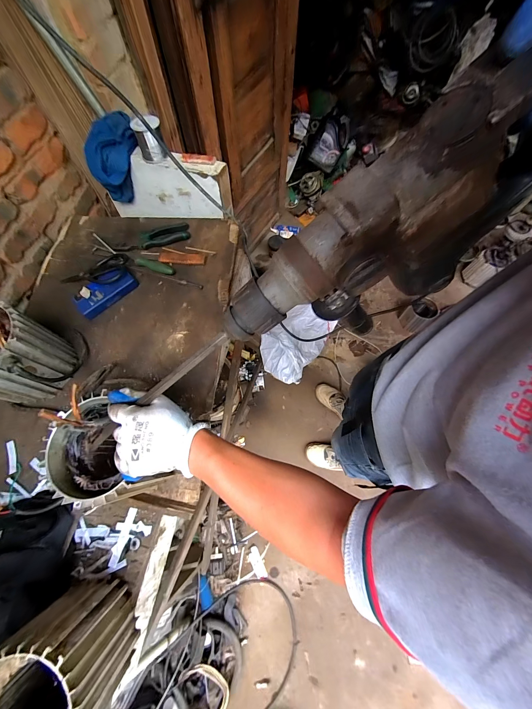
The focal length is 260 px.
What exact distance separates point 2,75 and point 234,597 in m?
1.559

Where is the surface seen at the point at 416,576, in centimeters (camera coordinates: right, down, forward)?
(9.1, 13.4, 15.7)

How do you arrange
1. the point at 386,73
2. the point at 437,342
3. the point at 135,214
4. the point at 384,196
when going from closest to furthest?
the point at 384,196
the point at 437,342
the point at 135,214
the point at 386,73

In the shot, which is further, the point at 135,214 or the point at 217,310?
the point at 135,214

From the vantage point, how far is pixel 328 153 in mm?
1207

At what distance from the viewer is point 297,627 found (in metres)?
0.993

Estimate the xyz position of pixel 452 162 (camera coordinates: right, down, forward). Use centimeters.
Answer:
(13.8, -14.2, 19.2)

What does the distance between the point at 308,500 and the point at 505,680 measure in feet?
0.562

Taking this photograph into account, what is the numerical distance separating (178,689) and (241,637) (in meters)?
0.228

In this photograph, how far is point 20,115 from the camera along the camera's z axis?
1.702 ft

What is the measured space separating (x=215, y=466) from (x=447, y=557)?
0.235 metres

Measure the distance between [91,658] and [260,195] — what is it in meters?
1.373

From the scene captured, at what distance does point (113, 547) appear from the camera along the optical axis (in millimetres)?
422

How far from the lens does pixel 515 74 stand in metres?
0.169

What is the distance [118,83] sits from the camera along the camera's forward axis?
564 millimetres

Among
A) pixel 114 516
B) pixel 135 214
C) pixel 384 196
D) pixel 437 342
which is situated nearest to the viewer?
pixel 384 196

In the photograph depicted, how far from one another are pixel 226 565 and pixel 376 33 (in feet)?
7.161

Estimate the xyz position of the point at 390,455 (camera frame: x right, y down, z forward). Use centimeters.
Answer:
(18.5, 15.0, 38.7)

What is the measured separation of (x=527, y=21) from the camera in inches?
6.13

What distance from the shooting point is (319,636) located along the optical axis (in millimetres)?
977

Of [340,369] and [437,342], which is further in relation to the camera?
[340,369]

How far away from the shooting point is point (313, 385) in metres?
1.310
